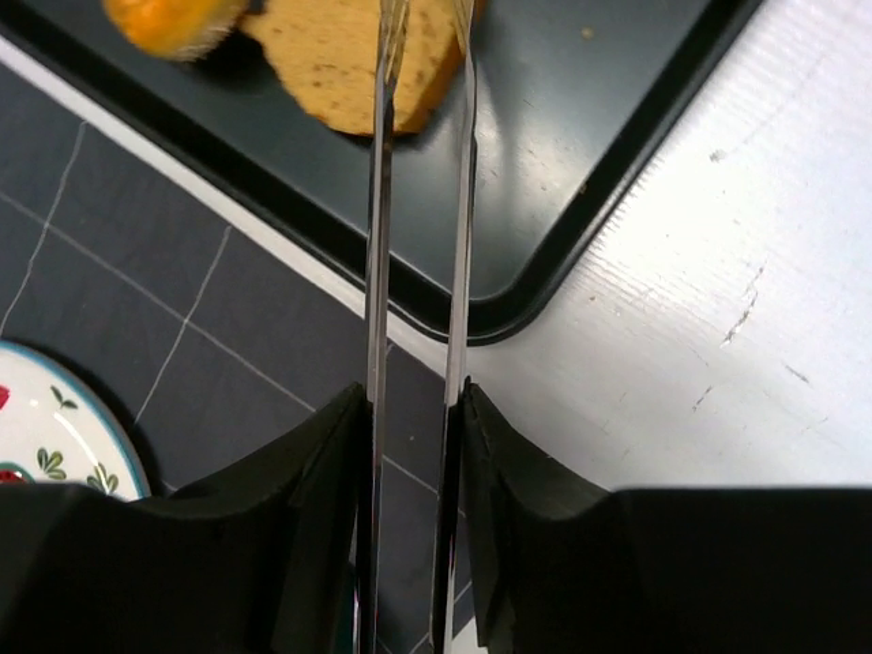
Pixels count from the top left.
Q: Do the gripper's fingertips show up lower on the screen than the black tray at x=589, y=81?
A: Yes.
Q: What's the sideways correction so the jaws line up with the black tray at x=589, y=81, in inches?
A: Right: 2.7 inches.
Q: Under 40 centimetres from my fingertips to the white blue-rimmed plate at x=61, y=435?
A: Yes.
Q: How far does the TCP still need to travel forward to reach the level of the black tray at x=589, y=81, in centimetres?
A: About 13.7 centimetres.
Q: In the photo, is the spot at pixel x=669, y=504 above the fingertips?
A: No.
